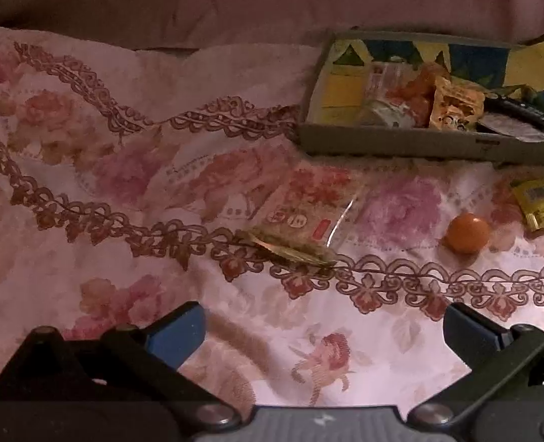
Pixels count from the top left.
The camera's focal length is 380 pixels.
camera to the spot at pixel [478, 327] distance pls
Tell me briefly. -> From the viewpoint of this photo, the spot at pixel [478, 327] is 10.0 cm away.
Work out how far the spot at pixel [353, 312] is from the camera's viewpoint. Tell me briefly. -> The distance between the lens and the spot at pixel [353, 312] is 24.4 cm.
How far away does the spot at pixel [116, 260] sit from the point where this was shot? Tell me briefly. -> Relative to the camera, the spot at pixel [116, 260] sits at a depth of 30.9 cm.
